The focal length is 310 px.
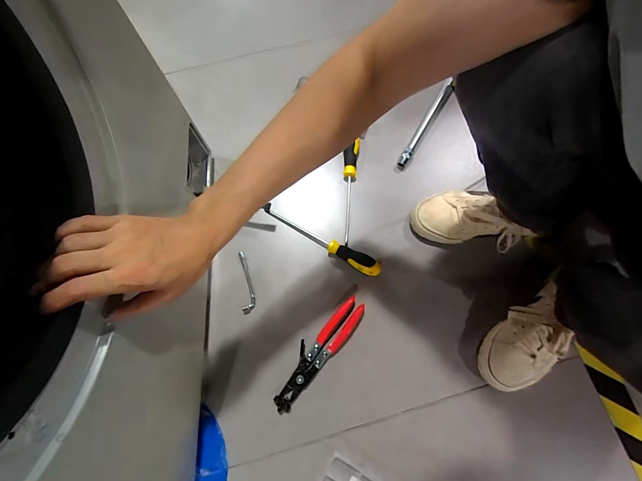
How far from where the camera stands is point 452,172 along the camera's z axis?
63.9cm

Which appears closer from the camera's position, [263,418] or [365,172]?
[263,418]

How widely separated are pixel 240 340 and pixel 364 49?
47.4 centimetres

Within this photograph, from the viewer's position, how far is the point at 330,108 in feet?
1.027

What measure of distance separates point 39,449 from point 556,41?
18.40 inches

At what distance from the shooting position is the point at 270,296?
0.577 meters

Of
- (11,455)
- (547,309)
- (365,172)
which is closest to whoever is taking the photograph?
(11,455)

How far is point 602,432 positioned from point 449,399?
0.252 metres

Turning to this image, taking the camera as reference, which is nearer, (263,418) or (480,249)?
(263,418)

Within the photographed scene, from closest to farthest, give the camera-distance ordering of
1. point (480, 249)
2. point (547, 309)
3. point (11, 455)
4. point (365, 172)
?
1. point (11, 455)
2. point (547, 309)
3. point (480, 249)
4. point (365, 172)

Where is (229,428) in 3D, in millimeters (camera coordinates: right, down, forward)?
(-152, 310, 519)

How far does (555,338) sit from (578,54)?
17.41 inches

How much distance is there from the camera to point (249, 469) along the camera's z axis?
19.78 inches

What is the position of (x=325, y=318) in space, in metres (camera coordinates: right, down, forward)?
(0.008, 0.138, 0.552)

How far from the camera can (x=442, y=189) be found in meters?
0.643

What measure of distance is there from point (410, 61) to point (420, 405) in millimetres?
512

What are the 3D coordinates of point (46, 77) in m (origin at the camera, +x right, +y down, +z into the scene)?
(-0.222, -0.131, 0.253)

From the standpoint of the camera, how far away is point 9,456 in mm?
218

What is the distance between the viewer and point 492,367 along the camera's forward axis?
1.671 feet

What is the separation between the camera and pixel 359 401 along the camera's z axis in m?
0.531

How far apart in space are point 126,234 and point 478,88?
33.6 centimetres

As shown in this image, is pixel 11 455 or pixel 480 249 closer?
pixel 11 455

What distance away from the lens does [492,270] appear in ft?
1.876
